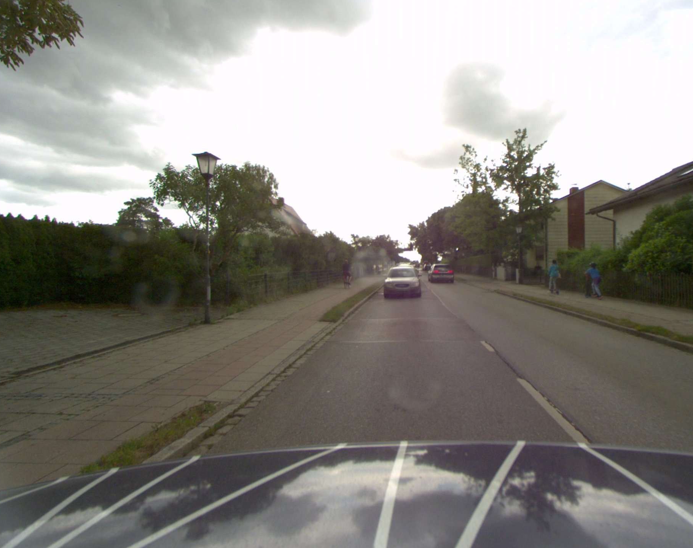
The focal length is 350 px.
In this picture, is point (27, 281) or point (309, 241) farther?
point (309, 241)

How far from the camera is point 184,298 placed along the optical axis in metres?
13.4

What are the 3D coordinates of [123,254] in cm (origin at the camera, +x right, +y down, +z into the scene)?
(-714, -65, 1291)

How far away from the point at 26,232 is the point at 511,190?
33576 mm

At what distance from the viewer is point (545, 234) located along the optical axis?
1152 inches

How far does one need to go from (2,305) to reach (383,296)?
13.1 meters

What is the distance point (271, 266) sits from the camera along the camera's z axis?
17143mm

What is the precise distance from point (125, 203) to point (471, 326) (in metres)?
50.6

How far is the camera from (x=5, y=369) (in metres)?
6.15

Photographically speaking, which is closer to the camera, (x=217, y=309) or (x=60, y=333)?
(x=60, y=333)

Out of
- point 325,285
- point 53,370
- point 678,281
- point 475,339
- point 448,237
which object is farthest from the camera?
point 448,237

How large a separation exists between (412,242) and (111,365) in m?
66.5

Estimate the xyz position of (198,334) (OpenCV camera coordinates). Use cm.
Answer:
(-326, 139, 870)

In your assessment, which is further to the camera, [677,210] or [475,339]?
[677,210]

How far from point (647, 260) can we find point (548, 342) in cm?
672

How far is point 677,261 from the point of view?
8.86 m

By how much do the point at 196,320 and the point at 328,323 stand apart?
3706 mm

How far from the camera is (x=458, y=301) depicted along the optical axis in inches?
571

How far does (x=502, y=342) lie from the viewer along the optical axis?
22.2ft

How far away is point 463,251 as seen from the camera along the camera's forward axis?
52960mm

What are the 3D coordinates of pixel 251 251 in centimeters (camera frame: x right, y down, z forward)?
(-384, -97, 1567)

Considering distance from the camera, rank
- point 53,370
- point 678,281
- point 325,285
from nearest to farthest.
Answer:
point 53,370
point 678,281
point 325,285

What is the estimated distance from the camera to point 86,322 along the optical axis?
1011cm
